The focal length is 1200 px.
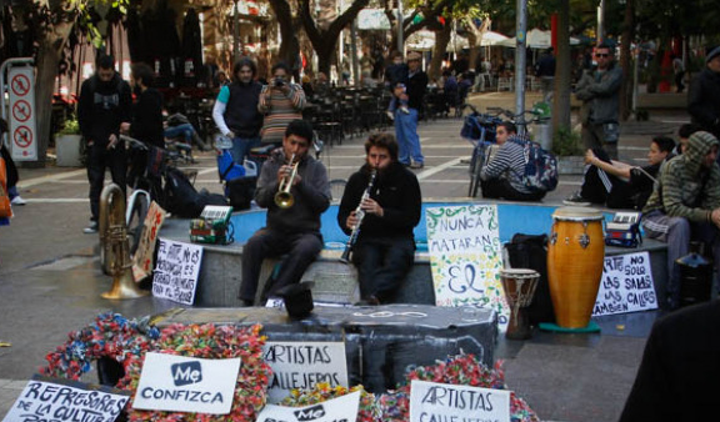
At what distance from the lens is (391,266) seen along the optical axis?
904 cm

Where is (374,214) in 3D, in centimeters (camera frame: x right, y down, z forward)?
(11, 2, 886)

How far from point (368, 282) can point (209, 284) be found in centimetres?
171

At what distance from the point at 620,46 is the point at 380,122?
6404 mm

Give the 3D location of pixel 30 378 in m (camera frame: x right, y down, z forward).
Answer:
(-2.09, 1.07, 7.60)

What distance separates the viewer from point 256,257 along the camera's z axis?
9259 millimetres

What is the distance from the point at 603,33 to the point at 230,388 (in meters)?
21.3

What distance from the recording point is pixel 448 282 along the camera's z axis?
930 centimetres

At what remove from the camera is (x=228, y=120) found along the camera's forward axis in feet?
44.7

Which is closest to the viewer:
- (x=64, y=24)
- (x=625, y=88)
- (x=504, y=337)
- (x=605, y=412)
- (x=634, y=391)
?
(x=634, y=391)

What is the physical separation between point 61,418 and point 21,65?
10.8 m

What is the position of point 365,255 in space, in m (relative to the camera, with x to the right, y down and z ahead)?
(0.04, 0.33, 9.05)

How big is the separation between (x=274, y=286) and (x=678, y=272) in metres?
3.12

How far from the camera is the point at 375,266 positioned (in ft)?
29.7

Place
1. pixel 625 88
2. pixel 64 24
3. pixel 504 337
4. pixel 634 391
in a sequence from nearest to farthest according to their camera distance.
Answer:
pixel 634 391 → pixel 504 337 → pixel 64 24 → pixel 625 88

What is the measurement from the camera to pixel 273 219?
9.25m

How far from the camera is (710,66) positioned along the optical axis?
1245cm

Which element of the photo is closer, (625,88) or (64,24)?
(64,24)

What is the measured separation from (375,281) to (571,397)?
2.13 meters

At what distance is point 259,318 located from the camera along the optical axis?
7085 millimetres

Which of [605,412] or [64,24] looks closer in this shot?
[605,412]

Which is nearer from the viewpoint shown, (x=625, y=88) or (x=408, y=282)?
(x=408, y=282)

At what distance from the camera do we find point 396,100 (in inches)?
773
